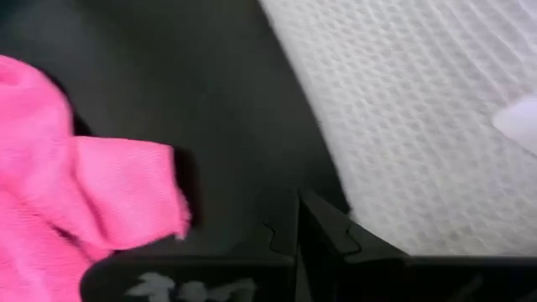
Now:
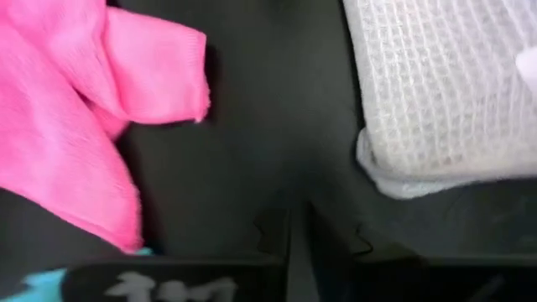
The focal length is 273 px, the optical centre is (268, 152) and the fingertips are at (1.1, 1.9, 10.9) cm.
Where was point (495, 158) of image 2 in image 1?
[506, 222]
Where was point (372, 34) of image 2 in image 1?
[337, 116]
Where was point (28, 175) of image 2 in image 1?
out of view
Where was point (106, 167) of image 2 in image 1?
out of view
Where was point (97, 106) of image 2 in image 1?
[80, 240]
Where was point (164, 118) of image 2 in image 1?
[145, 239]
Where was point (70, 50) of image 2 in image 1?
[44, 190]
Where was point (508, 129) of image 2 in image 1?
[513, 186]
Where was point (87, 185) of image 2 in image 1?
out of view
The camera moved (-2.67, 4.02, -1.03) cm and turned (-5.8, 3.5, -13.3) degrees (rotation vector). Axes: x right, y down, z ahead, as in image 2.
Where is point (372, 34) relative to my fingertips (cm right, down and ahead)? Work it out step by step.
Match in image 1: (337, 116)
Lens distortion: small
With the camera's turn undone = (337, 116) rotated by (5.8, -3.5, 13.3) degrees = (330, 103)
Disparity in y = 103 - 34 = 69 px
Pixels from centre = 103 - 152 = -49 px
Depth = (focal length * move down - pixels from centre * move ahead) / disparity = (273 * 4.02 - (-49) * (-1.03)) / 69 = (1097.46 - 50.47) / 69 = 1046.99 / 69 = 15.2 cm
Right of the camera = (x - centre x) * depth / focal length = (372 - 268) * 15.2 / 273 = 5.8 cm
Down from the camera = (y - centre y) * depth / focal length = (34 - 152) * 15.2 / 273 = -6.6 cm
From the fingertips = (right, down, depth) - fingertips = (5.8, -6.6, 15.2) - (1.1, 1.9, 10.9) = (4.7, -8.5, 4.3) cm
Between the fingers? no
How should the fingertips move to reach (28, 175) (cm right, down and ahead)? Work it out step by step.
Match in image 1: out of view, so can't triangulate
Estimated depth ≈ 18.4 cm
Right of the camera ≈ -16.4 cm
Down from the camera ≈ 1.6 cm
From the fingertips = (right, down, depth) - fingertips = (-16.4, 1.6, 18.4) - (1.1, 1.9, 10.9) = (-17.5, -0.3, 7.5) cm
Between the fingers? no
